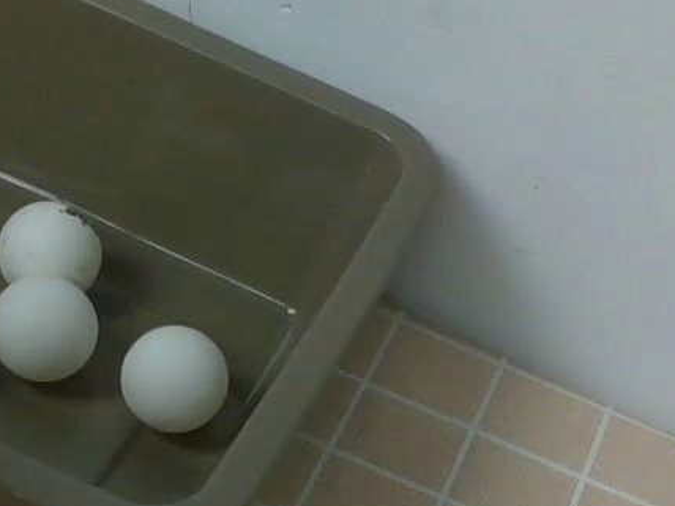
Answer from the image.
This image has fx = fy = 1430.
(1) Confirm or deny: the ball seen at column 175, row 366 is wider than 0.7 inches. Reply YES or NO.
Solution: YES
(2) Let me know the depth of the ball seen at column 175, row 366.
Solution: Around 20.7 inches
